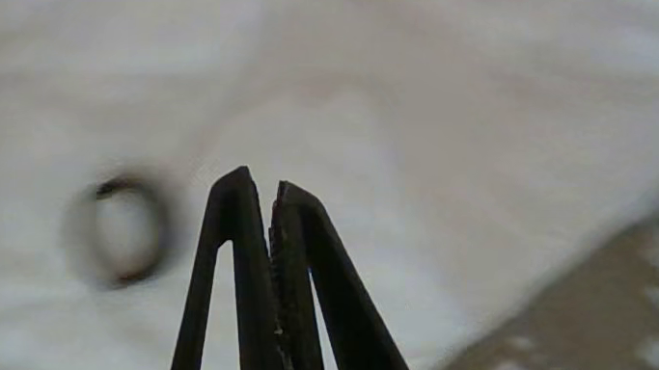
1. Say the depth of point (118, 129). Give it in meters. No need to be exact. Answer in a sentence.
I'd estimate 0.28 m.
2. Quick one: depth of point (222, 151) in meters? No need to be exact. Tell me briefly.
0.29 m, roughly.
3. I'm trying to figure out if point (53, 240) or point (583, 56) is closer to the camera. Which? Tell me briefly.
Point (583, 56), I think.
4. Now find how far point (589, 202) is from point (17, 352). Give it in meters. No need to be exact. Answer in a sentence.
They're about 0.29 m apart.
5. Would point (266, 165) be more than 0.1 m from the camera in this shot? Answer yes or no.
Yes
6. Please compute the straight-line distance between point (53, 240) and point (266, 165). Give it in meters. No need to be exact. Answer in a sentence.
The distance is about 0.12 m.
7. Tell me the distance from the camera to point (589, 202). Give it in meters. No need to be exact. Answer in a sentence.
It's roughly 0.27 m from the lens.
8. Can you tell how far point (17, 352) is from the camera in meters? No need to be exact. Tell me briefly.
Somewhere near 0.31 m.
